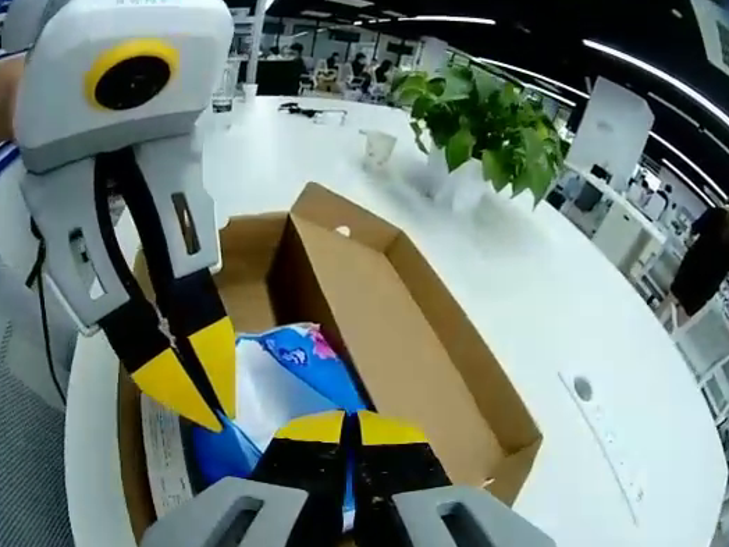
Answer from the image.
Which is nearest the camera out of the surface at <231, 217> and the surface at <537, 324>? the surface at <231, 217>
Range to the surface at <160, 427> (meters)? 0.131 meters
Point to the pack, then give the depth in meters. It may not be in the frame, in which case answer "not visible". <287, 382>, 0.142 meters
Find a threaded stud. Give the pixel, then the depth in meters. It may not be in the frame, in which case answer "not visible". not visible
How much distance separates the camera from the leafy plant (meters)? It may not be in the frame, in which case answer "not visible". 0.433 meters
